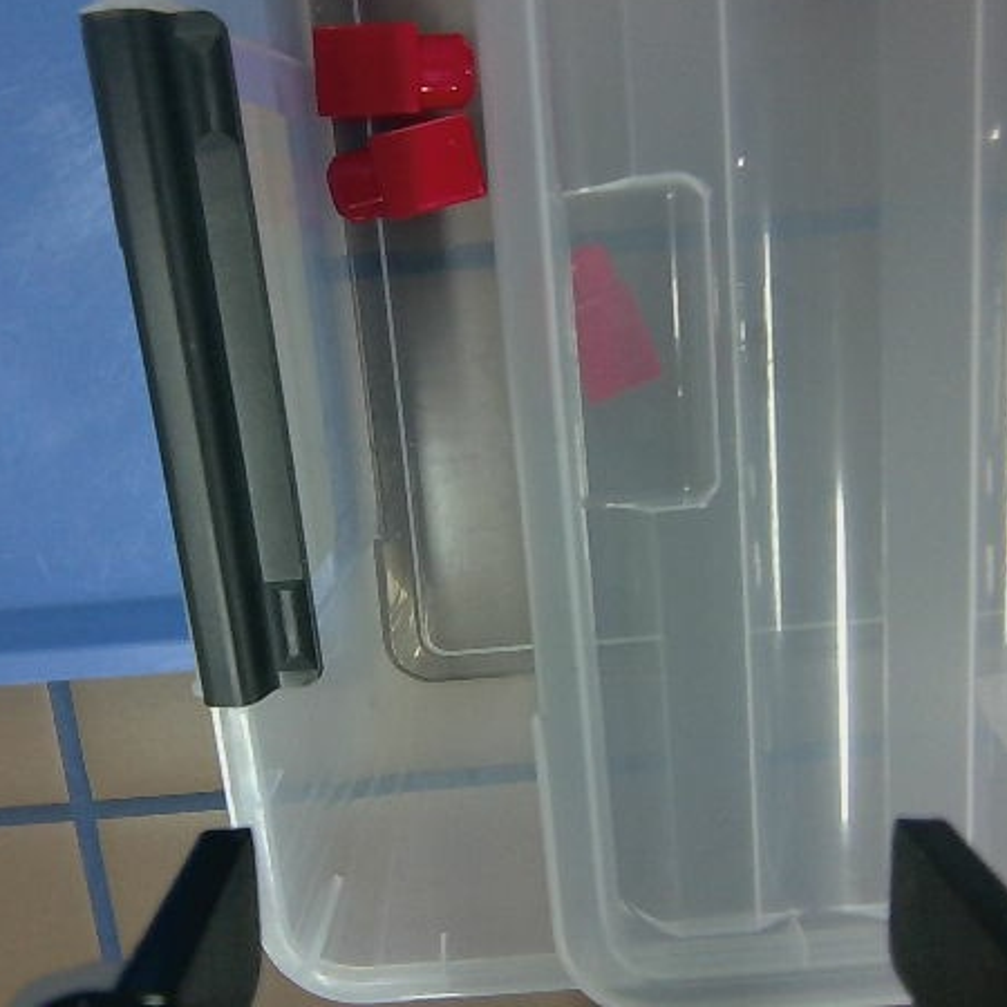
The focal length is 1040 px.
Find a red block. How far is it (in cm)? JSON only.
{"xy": [419, 168], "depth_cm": 38.3}
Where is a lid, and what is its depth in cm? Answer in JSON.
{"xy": [862, 553], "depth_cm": 46.0}
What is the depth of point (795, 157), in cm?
42.1
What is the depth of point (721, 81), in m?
0.41
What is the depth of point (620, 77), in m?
0.41
